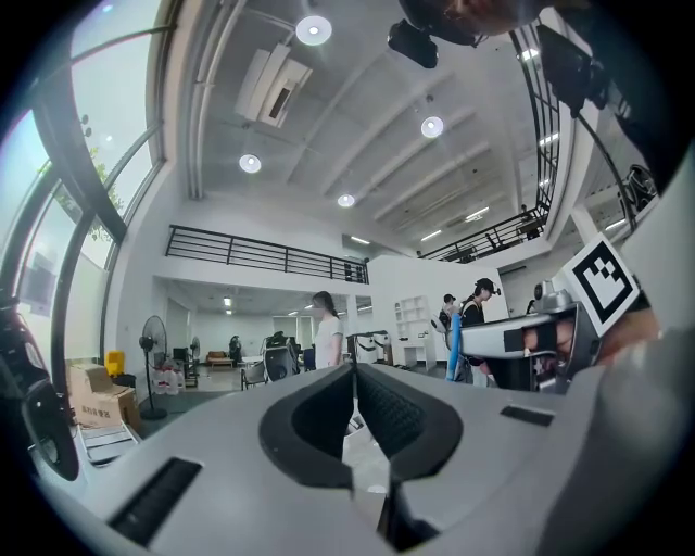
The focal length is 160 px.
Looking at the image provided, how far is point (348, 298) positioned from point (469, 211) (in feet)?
22.569

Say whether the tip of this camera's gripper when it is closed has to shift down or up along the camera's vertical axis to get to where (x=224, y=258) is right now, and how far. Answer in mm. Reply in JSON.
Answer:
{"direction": "up", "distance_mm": 569}

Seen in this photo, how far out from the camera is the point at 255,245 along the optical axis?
3.896 m

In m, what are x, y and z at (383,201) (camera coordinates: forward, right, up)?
(5.992, 1.337, 3.102)

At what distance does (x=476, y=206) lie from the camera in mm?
6094

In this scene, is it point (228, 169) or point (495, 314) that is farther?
point (228, 169)

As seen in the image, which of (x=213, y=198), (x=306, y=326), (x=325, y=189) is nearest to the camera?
(x=213, y=198)

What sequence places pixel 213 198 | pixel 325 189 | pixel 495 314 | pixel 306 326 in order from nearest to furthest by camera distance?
pixel 495 314
pixel 213 198
pixel 325 189
pixel 306 326

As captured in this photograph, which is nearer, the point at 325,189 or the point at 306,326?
the point at 325,189

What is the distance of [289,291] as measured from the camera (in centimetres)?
411.9

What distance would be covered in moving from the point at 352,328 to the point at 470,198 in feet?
23.602

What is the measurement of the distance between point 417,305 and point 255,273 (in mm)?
4141

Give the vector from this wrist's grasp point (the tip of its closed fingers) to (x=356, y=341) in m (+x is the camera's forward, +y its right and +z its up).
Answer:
(3.999, 0.174, -1.539)

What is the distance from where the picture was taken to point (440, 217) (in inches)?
269.61

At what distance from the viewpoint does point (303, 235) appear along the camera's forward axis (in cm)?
489.3

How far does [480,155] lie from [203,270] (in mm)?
8366

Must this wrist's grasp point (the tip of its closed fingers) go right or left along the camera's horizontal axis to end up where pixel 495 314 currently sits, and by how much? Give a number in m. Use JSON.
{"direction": "right", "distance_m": 3.114}

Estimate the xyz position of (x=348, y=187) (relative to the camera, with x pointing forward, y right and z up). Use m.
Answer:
(5.291, -0.059, 3.268)

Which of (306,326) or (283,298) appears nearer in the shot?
(283,298)

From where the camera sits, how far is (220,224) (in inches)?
135.59

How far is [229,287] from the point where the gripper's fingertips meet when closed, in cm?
449.8

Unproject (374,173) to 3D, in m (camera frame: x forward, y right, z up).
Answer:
(4.815, 0.802, 3.541)

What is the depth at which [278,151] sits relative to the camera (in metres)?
3.607

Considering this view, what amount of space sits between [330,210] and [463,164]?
16.082ft

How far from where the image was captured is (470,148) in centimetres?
358.8

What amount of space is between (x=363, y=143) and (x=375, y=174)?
1.258 metres

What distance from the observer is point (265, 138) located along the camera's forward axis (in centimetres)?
314.2
